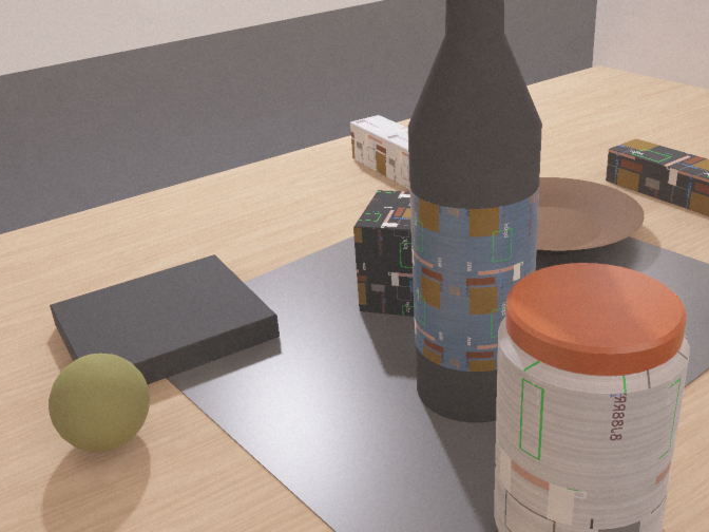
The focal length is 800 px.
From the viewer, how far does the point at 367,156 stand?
919 mm

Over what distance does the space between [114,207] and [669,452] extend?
66.3 cm

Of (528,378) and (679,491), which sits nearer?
(528,378)

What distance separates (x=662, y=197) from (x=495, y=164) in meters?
0.427

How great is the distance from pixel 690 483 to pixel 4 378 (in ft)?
1.558

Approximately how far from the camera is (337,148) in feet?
3.260

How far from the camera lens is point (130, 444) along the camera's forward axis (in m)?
0.518

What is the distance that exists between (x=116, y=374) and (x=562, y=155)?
608 mm

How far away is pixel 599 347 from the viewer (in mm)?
337

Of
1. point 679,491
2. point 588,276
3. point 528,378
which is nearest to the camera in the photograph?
point 528,378

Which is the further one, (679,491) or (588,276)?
(679,491)

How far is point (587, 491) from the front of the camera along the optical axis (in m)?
0.368

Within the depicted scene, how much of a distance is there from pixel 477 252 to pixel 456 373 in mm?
86

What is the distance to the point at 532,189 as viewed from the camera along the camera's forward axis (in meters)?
0.454

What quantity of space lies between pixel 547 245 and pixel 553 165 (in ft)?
0.689

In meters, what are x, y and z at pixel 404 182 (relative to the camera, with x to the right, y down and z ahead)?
(0.054, -0.090, 0.862)

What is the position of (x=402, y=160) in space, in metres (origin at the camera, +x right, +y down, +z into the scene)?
(0.051, -0.112, 0.853)

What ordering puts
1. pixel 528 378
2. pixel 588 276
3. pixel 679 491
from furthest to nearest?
pixel 679 491
pixel 588 276
pixel 528 378

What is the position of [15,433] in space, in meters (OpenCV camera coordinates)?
(-0.229, 0.113, 0.536)

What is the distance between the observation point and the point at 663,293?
371mm

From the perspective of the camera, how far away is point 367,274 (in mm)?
625

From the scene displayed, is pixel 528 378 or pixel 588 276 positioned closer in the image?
pixel 528 378

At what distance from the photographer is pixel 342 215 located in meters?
0.814
